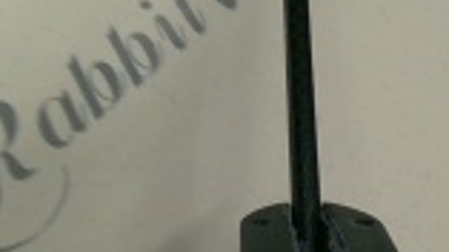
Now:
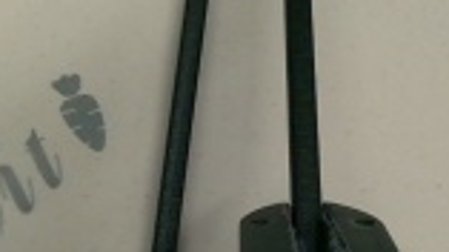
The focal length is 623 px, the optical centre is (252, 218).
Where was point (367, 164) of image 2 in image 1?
[441, 31]
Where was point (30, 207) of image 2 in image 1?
[182, 45]
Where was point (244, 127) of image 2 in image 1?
out of view
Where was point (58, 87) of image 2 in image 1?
out of view
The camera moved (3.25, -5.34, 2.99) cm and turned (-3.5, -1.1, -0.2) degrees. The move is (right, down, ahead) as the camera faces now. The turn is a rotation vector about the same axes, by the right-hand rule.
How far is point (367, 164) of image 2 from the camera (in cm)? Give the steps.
Match in image 1: (441, 31)
Lens distortion: small
Corrected for the turn = (441, 31) rotated by (3.5, 1.1, 0.2) degrees = (459, -12)
Parallax in y = -12 - 164 = -176 px
Pixels from centre = -12 - 218 = -230 px
Depth = (focal length * move down - pixels from centre * move ahead) / parallax = (623 * (-5.34) - (-230) * 2.99) / (-176) = (-3326.82 - (-687.7)) / (-176) = -2639.12 / (-176) = 15.0 cm
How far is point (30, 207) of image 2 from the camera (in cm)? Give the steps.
Match in image 1: (182, 45)
Lens distortion: small
Corrected for the turn = (182, 45) rotated by (3.5, 1.1, 0.2) degrees = (194, 3)
Parallax in y = 3 - 207 = -204 px
Pixels from centre = 3 - 218 = -215 px
Depth = (focal length * move down - pixels from centre * move ahead) / parallax = (623 * (-5.34) - (-215) * 2.99) / (-204) = (-3326.82 - (-642.85)) / (-204) = -2683.97 / (-204) = 13.2 cm
